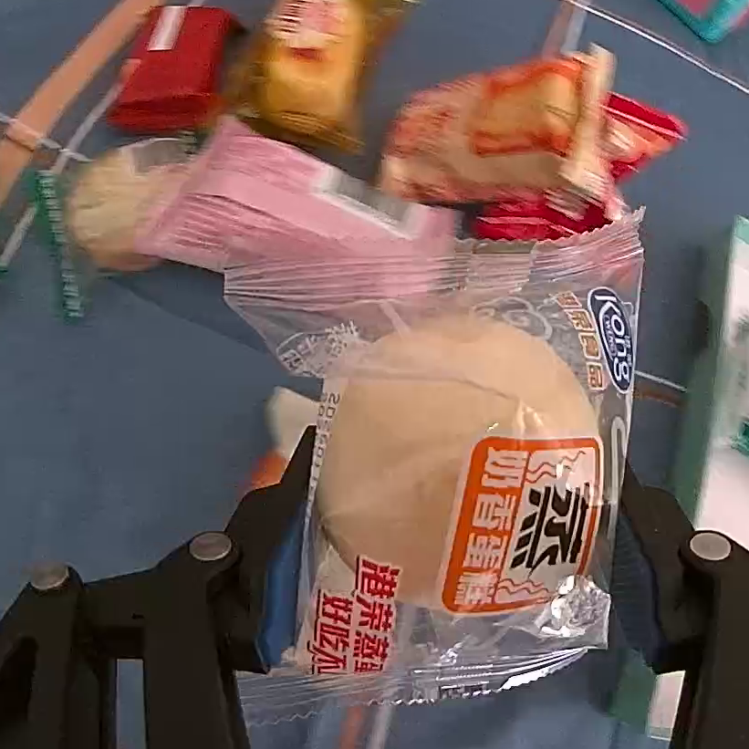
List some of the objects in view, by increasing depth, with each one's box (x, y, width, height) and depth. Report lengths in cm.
round packaged cookie: [317, 314, 285, 298], 7.6 cm
clear plastic bag: [224, 214, 418, 506], 7.6 cm
pink snack packet: [136, 116, 323, 155], 16.9 cm
orange snack bag: [380, 47, 234, 156], 17.8 cm
green snack packet: [30, 170, 61, 152], 18.0 cm
red snack packet: [107, 5, 133, 129], 20.0 cm
red snack packet: [473, 93, 214, 148], 21.5 cm

